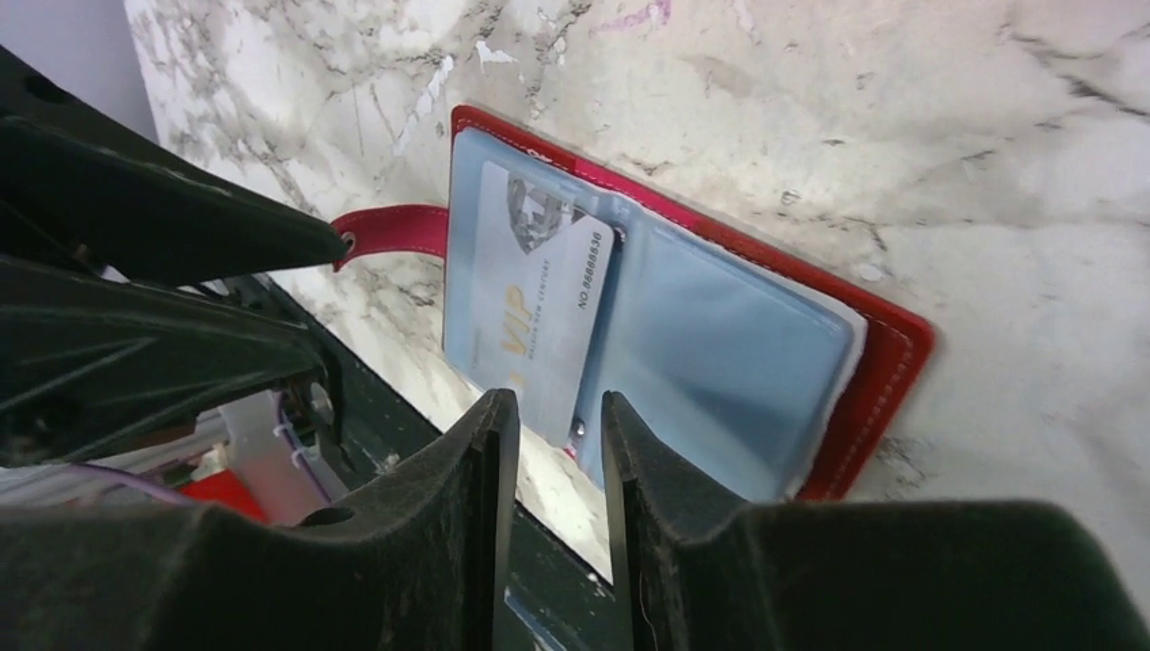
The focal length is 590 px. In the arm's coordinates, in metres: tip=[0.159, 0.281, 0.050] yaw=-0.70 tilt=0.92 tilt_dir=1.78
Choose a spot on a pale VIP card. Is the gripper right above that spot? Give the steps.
Pale VIP card: at (544, 244)
Where the gripper would land: (633, 369)
Gap right in the picture: about -0.032 m
Gap up in the picture: about 0.032 m
Picture right, in the arm's axes = (cos(yaw), sin(yaw)) = (cos(-0.70), sin(-0.70)) = (0.765, -0.644)
Picture up, in the arm's axes = (-sin(yaw), cos(yaw)) = (0.644, 0.765)
Move = gap right * picture right + gap up * picture up = -0.032 * (0.765, -0.644) + 0.032 * (0.644, 0.765) = (-0.004, 0.045) m
Goal = tip + move = (0.159, 0.281) + (-0.004, 0.045) = (0.155, 0.326) m
Distance to move = sqrt((-0.004)^2 + 0.045^2) = 0.045 m
Lined up (within 0.02 m)? 0.045 >= 0.02, so no
